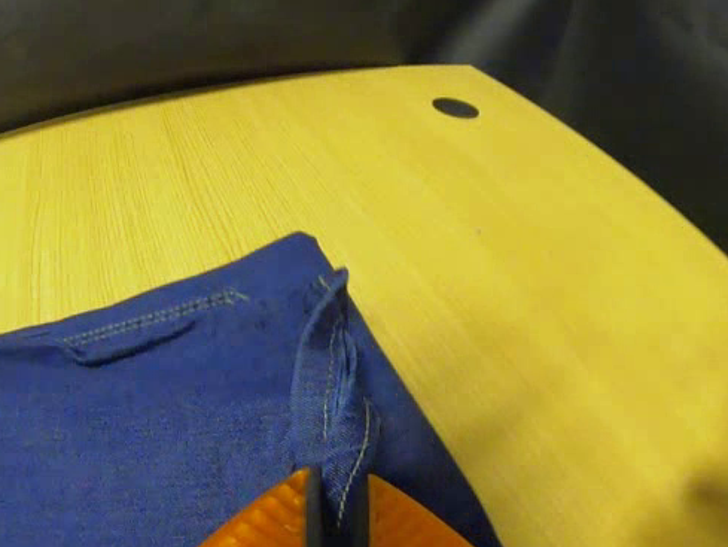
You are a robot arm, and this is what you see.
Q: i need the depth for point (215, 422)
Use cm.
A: About 16.7 cm
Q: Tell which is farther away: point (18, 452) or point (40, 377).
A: Point (40, 377)
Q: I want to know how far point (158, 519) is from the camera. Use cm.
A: About 14.0 cm
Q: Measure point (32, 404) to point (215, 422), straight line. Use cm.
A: About 8.3 cm
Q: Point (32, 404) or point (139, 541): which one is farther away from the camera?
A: Point (32, 404)
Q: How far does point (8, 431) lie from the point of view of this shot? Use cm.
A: About 14.8 cm
